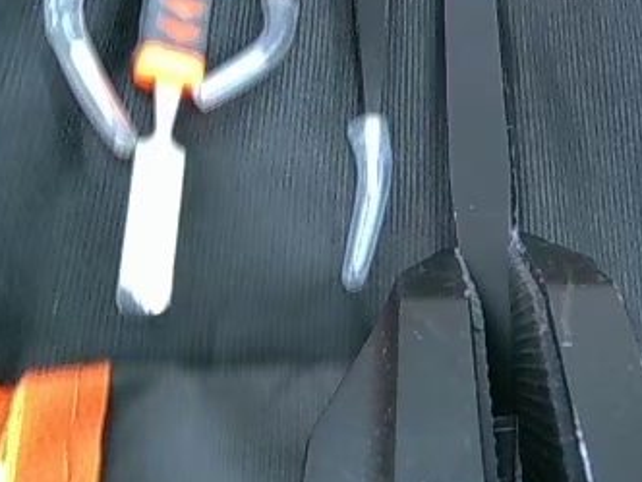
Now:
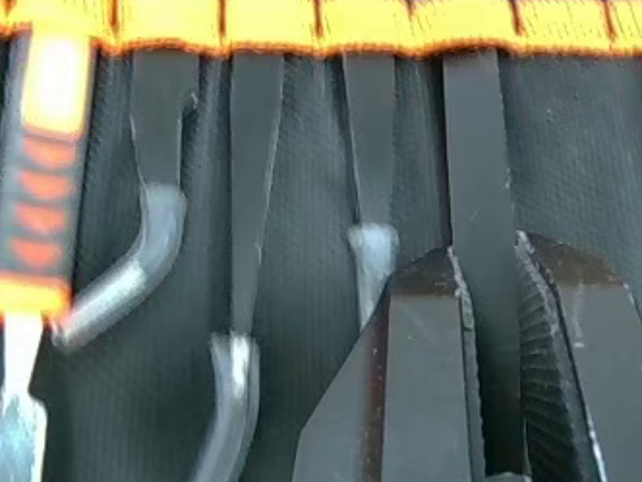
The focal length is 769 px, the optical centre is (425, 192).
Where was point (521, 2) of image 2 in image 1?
out of view
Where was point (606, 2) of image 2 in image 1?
out of view
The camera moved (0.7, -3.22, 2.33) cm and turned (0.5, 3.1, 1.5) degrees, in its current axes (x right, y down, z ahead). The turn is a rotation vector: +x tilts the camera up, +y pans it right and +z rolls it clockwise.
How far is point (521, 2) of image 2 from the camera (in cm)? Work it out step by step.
Same point in image 1: out of view, so can't triangulate
Estimated depth ≈ 12.9 cm
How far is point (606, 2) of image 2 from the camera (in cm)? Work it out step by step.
Same point in image 1: out of view, so can't triangulate
Estimated depth ≈ 13.4 cm
